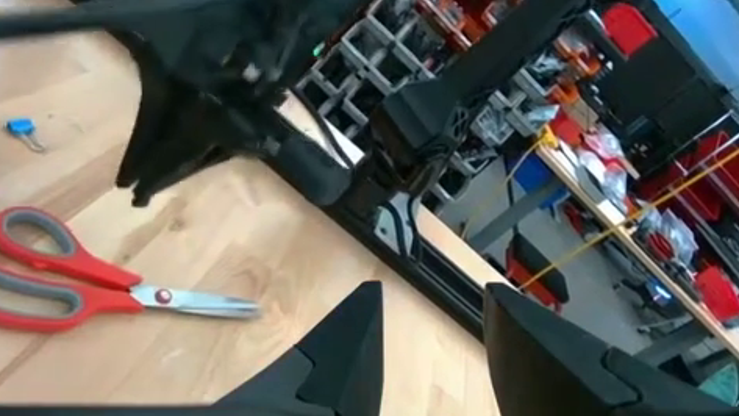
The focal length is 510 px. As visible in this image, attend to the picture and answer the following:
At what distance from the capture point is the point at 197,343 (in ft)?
1.129

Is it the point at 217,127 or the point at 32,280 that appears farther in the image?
the point at 32,280

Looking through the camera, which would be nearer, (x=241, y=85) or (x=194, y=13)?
(x=194, y=13)

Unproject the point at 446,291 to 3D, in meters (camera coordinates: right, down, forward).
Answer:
(0.089, 0.097, 0.579)

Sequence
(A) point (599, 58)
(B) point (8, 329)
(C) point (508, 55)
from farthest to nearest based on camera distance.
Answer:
1. (A) point (599, 58)
2. (C) point (508, 55)
3. (B) point (8, 329)

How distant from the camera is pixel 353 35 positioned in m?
2.027

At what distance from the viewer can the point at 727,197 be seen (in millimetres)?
4064

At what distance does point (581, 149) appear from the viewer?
7.788 ft

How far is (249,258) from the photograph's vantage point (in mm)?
429

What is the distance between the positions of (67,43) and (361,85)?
1.701m

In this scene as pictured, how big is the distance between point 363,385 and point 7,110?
400 millimetres

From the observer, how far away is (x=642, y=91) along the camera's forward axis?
423.7 centimetres

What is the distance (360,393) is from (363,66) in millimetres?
2066

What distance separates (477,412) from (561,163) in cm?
180.6

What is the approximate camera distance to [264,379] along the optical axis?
6.4cm

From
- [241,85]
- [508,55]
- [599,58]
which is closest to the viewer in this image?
[241,85]

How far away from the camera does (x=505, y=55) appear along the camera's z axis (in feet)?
1.526

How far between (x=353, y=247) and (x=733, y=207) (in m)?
4.631

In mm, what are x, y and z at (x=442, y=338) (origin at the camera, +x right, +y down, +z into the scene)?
(81, 144, 549)

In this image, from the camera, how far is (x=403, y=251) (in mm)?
563

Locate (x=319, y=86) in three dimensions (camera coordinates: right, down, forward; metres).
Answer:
(-0.210, -0.512, 2.142)

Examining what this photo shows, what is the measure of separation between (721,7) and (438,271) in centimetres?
482.4

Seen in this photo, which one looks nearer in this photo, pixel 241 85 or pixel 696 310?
pixel 241 85
